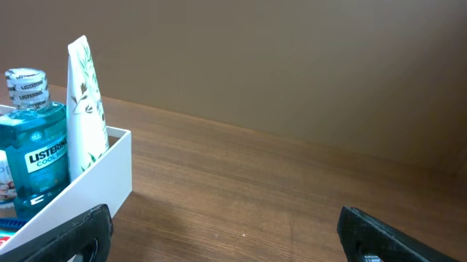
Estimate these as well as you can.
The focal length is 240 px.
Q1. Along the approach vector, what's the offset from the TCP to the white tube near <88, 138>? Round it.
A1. 16 cm

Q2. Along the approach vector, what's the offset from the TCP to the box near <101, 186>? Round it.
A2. 14 cm

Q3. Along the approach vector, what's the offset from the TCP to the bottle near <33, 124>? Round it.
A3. 14 cm

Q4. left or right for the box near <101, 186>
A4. Left

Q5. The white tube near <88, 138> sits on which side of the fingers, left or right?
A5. Left

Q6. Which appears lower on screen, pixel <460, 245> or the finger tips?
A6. Pixel <460, 245>

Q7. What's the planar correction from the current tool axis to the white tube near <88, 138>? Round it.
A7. Left: 16 cm, down: 4 cm

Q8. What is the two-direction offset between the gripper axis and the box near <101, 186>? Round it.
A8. Left: 15 cm, down: 9 cm

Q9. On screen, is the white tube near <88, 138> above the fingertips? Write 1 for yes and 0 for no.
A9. 1

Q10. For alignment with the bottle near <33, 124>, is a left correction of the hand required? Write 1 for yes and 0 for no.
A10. 1

